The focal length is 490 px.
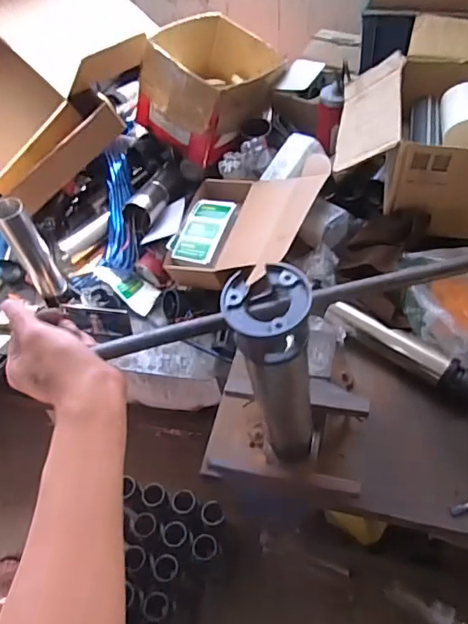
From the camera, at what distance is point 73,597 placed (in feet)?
1.01

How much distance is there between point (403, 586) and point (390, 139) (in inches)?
45.07

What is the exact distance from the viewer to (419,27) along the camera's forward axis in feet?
3.49

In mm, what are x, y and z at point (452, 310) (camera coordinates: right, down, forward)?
(402, -1, 883)

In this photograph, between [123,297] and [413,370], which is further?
[123,297]

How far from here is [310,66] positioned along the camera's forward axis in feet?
4.40

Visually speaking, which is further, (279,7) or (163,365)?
(279,7)

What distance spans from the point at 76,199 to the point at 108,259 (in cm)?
28.1

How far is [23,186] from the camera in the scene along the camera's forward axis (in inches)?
45.95

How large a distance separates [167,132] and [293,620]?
4.363 feet

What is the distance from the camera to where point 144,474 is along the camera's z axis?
1597 mm

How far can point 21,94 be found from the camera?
1.41 meters

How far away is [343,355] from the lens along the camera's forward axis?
90.6 centimetres

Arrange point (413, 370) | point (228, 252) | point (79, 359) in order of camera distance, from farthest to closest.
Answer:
point (228, 252) > point (413, 370) > point (79, 359)

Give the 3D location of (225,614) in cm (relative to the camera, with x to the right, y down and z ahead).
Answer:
(-2.1, 83.6, 128.8)

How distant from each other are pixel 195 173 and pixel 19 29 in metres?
0.54

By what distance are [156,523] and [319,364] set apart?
658mm

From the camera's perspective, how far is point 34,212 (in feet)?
3.88

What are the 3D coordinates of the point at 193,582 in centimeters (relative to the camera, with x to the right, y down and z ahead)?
(-11.3, 76.0, 131.6)

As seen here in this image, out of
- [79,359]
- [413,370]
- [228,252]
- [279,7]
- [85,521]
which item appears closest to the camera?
[85,521]

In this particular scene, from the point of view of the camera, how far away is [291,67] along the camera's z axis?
1332 mm

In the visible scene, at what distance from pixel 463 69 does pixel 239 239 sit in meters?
0.56
